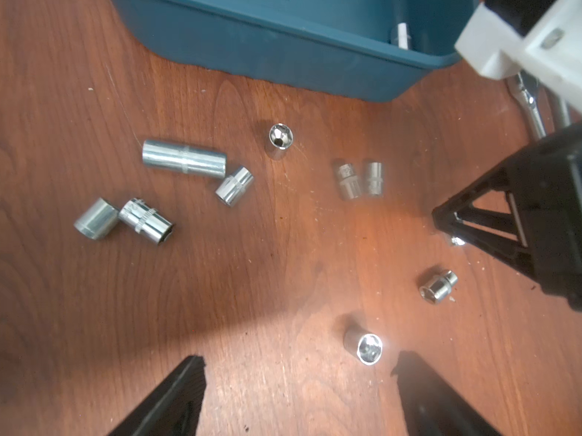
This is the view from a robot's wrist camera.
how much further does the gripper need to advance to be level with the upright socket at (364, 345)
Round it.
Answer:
6 centimetres
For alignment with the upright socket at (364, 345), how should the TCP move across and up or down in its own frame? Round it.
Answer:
4 centimetres right, 7 centimetres down
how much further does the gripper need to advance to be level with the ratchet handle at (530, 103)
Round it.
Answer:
22 centimetres
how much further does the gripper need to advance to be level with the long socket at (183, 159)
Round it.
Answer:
9 centimetres
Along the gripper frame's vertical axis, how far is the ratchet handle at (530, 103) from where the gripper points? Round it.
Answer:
7 centimetres up
